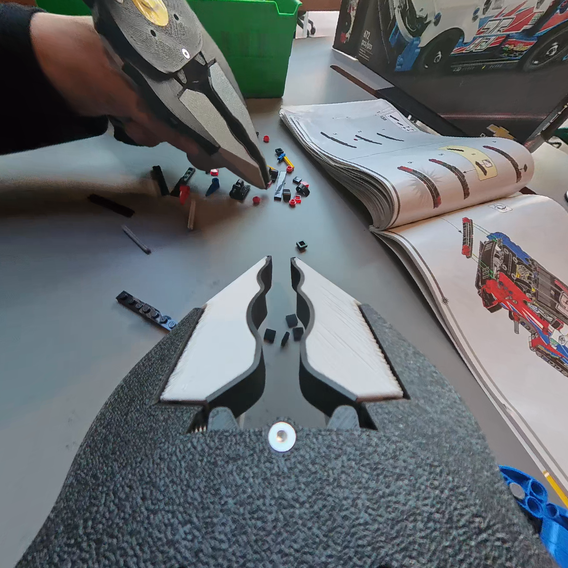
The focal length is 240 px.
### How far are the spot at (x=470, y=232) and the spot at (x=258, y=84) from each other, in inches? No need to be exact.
14 inches

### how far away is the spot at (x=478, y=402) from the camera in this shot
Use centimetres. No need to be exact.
17 centimetres

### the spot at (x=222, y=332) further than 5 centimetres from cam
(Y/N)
Y

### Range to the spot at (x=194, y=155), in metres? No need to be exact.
0.22 metres

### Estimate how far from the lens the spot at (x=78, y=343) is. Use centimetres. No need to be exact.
16 centimetres

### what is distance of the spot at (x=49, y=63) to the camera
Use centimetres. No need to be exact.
17 centimetres

